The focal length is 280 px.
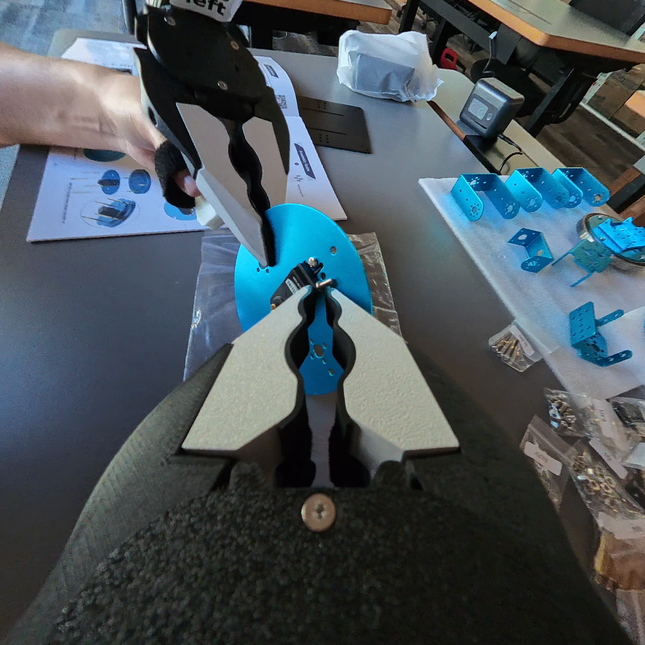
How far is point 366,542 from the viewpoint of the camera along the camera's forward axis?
4.6 cm

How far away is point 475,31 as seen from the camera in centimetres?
125.9

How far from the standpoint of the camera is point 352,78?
0.463 m

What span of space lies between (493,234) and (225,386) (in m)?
0.371

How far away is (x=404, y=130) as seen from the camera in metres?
0.441

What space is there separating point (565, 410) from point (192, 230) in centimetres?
36.6

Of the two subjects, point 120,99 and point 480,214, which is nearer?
point 120,99

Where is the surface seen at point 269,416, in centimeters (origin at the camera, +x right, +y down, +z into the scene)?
(-1.3, 2.4, 7.1)

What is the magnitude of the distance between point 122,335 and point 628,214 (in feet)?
8.879

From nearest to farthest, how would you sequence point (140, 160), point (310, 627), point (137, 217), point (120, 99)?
point (310, 627)
point (120, 99)
point (140, 160)
point (137, 217)

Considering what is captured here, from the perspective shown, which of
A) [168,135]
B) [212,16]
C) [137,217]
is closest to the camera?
[168,135]

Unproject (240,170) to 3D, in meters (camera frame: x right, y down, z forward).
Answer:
(-0.058, -0.108, 0.198)

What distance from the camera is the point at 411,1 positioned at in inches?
75.31

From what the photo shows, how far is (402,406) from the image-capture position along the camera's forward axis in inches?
2.90

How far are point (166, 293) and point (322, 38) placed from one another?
1104mm

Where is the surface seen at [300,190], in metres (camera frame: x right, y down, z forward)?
(-0.026, -0.154, 0.323)

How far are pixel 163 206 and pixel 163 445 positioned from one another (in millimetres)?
280

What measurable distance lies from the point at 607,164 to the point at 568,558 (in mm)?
3683

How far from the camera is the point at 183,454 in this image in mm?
64

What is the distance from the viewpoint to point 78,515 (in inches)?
6.05

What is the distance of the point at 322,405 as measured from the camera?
8.09 inches

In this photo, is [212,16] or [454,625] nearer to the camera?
[454,625]
